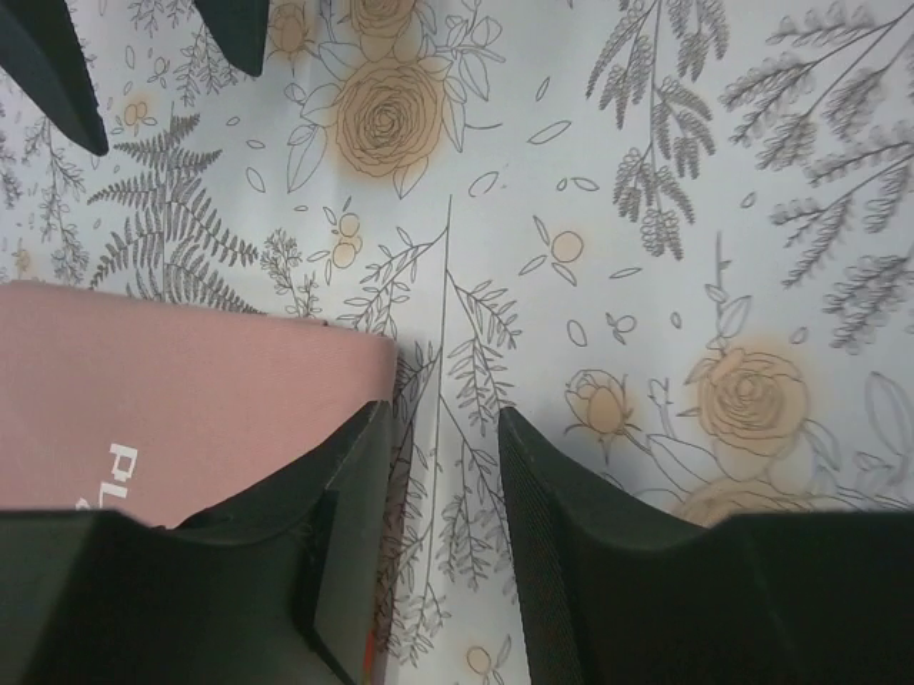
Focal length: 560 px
the pink fabric near column 173, row 406 offset from gripper (L/R): left 0.095 meters
gripper advance to level with the pink fabric near column 173, row 406: 0.027 meters
